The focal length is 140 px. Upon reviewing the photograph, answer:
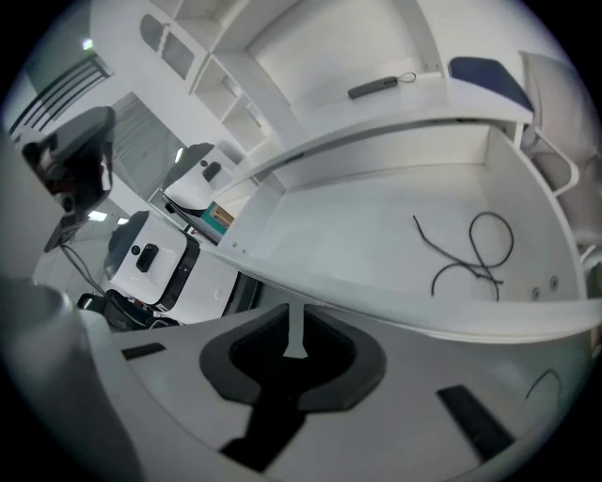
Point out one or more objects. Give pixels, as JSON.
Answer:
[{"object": "drawer", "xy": [356, 236]}]

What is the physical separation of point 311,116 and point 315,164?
36.6 centimetres

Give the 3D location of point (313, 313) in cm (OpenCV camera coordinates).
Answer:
(1.0, 5.2, 9.0)

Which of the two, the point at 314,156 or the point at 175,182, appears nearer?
the point at 314,156

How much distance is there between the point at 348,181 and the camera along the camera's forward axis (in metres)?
0.32

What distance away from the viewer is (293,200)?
1.327 feet

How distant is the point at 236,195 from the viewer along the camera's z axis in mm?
532

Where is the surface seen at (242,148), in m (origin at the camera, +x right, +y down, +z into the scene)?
(-0.345, -0.538, 0.752)

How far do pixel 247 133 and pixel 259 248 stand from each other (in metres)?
0.81

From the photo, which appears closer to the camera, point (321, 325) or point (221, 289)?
point (321, 325)

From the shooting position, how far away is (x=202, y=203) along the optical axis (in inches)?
34.76

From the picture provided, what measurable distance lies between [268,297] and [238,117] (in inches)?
49.38

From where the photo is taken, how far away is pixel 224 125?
0.64 meters

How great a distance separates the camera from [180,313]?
676mm

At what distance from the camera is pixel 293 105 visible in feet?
2.06

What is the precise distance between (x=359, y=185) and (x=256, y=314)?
31.3 cm

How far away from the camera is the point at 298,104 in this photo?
61.3 cm

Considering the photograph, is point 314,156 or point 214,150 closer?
point 314,156
